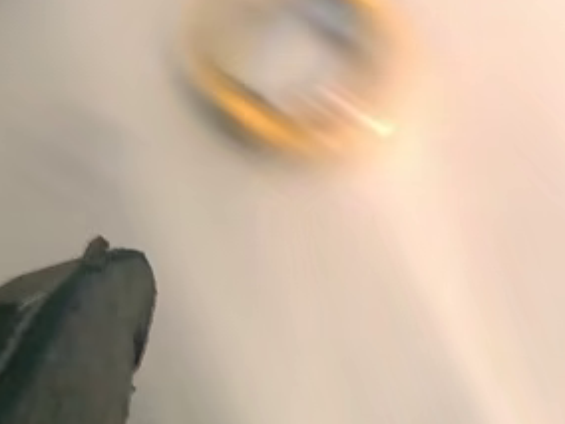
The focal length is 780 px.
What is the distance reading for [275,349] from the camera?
0.600 feet

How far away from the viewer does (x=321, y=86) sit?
0.197 m

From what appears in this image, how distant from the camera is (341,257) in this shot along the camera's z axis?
187 millimetres

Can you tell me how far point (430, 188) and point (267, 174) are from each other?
0.040 meters

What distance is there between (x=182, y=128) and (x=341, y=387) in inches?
2.91

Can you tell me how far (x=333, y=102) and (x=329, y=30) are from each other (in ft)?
0.064

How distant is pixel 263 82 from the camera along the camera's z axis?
0.652ft

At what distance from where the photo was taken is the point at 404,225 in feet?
0.613

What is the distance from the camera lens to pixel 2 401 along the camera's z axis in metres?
0.064

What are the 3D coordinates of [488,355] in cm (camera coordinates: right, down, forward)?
(4.7, 3.3, 17.6)

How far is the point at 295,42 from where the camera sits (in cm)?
20.1

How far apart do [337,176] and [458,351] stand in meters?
0.051

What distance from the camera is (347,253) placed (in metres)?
0.187

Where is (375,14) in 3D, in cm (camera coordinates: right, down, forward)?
(2.4, -5.1, 20.0)

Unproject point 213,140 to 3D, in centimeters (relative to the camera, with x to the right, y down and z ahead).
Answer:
(-1.7, -1.8, 19.6)

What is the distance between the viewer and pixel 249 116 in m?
0.196

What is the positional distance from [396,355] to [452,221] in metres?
0.034

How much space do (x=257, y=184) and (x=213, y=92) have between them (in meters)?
0.026
